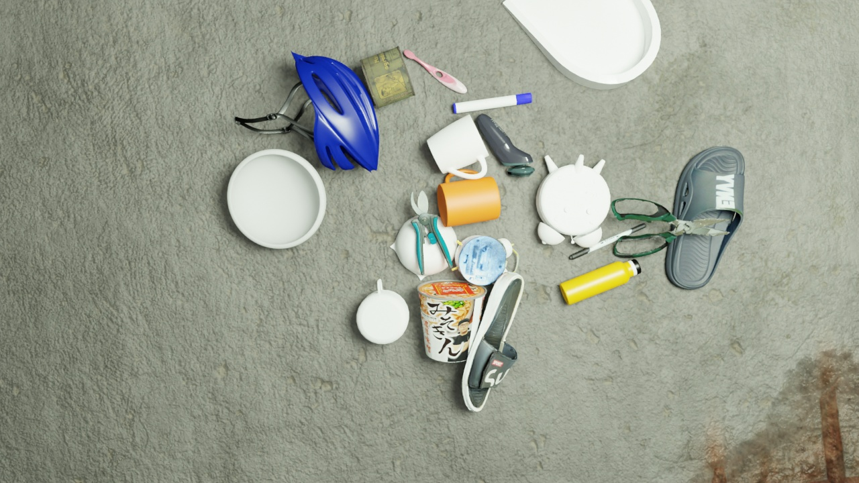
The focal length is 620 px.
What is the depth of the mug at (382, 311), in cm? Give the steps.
Edge pixels: (399, 294), (366, 339)
Real size across the line of sight ~ 10.1 cm
Size in pixels = sqrt((399 - 366)**2 + (339 - 294)**2) = 56 px
Depth = focal length * real size / size in pixels = 620 * 10.1 / 56 = 111.8 cm
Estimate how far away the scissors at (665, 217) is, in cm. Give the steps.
Edge pixels: (618, 220), (718, 220)
Real size across the line of sight ~ 17.6 cm
Size in pixels = 718 - 618 = 100 px
Depth = focal length * real size / size in pixels = 620 * 17.6 / 100 = 109.1 cm
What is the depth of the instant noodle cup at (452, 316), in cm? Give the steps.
Edge pixels: (451, 280), (451, 363)
Real size across the line of sight ~ 14.8 cm
Size in pixels = 363 - 280 = 83 px
Depth = focal length * real size / size in pixels = 620 * 14.8 / 83 = 110.6 cm
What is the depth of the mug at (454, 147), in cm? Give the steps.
Edge pixels: (450, 123), (478, 178)
Real size across the line of sight ~ 11.0 cm
Size in pixels = sqrt((478 - 450)**2 + (178 - 123)**2) = 62 px
Depth = focal length * real size / size in pixels = 620 * 11.0 / 62 = 110.0 cm
